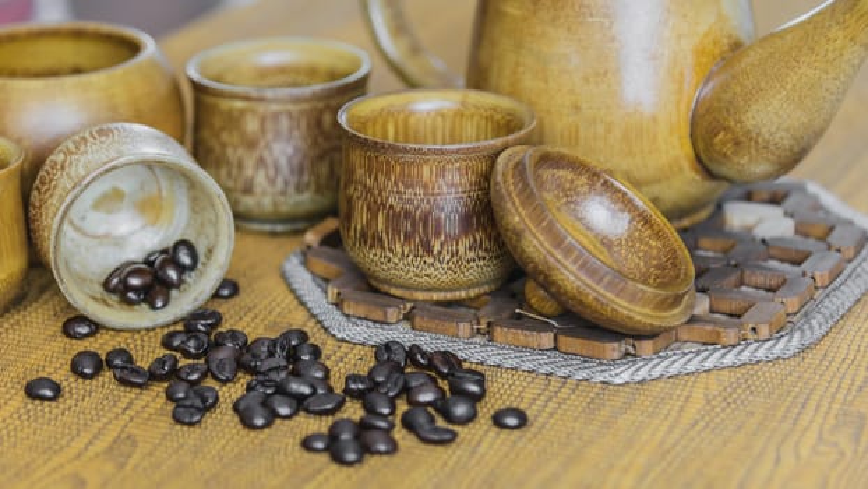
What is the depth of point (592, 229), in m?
0.591
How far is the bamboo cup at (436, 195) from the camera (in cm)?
61.7
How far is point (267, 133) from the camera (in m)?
0.686
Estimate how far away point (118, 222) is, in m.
0.632
